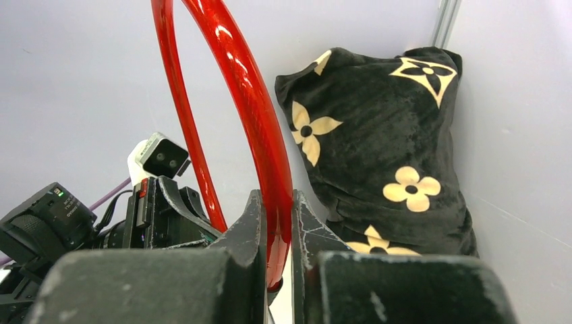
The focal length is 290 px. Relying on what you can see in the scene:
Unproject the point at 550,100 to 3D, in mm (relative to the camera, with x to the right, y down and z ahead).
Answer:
(493, -116, 536)

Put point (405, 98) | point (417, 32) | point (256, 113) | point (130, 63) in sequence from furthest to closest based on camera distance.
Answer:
point (417, 32) → point (405, 98) → point (130, 63) → point (256, 113)

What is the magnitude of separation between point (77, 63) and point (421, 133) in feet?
2.147

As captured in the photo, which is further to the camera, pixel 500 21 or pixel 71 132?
pixel 500 21

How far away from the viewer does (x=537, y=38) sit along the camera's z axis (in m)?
0.551

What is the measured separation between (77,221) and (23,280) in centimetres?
8.8

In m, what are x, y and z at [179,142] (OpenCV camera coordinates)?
(-0.223, -0.045, 0.620)

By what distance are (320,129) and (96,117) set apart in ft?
1.473

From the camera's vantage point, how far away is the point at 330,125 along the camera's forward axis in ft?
2.071

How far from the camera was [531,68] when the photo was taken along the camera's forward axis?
22.10 inches

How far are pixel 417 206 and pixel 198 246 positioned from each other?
47.3 centimetres

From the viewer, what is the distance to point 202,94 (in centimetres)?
60.3

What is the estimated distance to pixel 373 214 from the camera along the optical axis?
0.591 meters

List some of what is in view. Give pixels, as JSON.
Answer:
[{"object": "red cable", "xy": [236, 88]}]

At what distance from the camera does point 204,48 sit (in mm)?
568

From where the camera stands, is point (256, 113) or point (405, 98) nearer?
point (256, 113)

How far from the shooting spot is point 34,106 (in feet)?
1.672

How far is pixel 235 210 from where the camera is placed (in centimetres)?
74.1
